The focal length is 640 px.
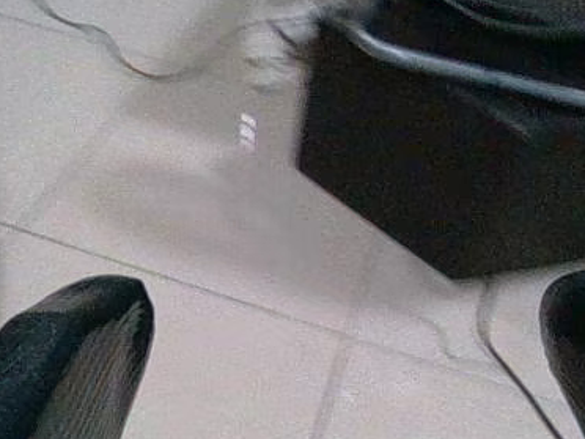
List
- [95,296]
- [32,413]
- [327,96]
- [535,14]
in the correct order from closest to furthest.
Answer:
[32,413], [95,296], [535,14], [327,96]

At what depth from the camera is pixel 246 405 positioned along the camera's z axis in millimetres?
866

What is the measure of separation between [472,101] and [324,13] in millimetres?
269

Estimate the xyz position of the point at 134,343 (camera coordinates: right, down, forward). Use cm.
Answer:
(-2.4, 1.9, 9.7)

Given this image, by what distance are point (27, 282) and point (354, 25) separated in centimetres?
60.6

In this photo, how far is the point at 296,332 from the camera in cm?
94.9

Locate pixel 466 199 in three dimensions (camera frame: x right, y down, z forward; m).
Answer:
(0.256, -0.029, 0.949)

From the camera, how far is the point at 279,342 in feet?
3.07

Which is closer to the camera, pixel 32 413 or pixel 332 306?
pixel 32 413

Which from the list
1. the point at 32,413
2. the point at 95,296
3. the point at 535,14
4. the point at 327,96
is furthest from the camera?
the point at 327,96

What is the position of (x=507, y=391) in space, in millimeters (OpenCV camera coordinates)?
(309, 247, 914)

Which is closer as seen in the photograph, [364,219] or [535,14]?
[535,14]

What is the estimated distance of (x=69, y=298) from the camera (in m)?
0.09

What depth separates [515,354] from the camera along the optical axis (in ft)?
3.14

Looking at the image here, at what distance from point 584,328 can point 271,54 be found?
140.1 centimetres

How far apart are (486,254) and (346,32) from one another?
39.6 centimetres

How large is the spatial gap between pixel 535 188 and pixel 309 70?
1.311 feet

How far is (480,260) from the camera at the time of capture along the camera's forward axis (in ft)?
3.31

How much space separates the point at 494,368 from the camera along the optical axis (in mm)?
936

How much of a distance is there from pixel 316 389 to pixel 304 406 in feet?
0.10

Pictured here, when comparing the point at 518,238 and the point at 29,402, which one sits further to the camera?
the point at 518,238

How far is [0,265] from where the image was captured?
978mm

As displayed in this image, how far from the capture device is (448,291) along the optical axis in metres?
1.03
